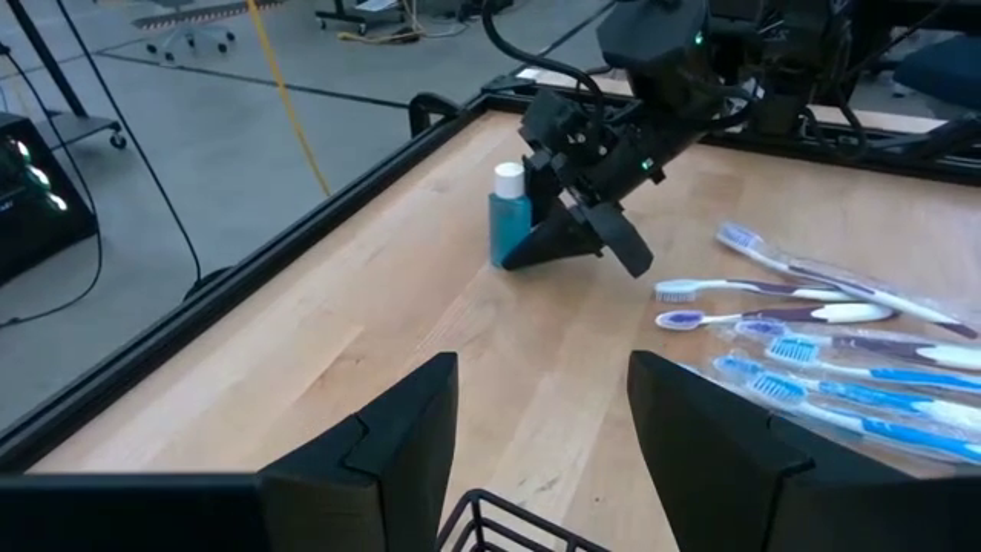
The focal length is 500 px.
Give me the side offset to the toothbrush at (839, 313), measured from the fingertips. Approximately 24.0 cm right.
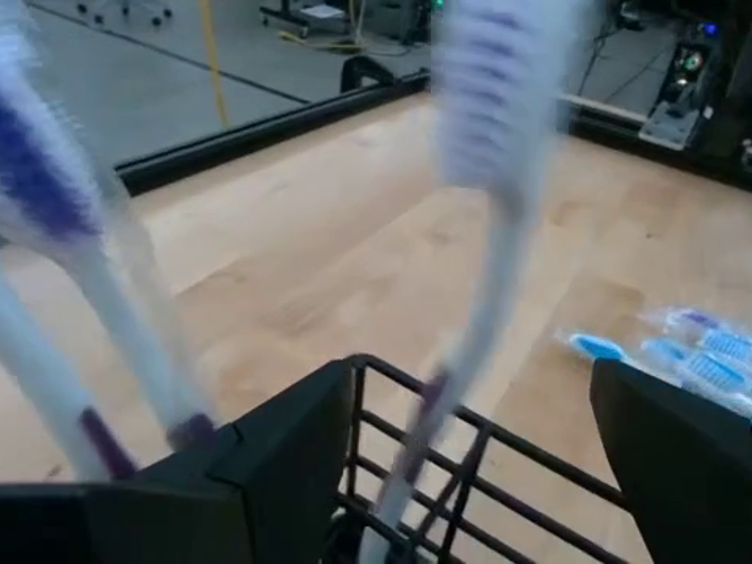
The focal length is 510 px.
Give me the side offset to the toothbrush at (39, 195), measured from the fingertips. Approximately 5.6 cm left.
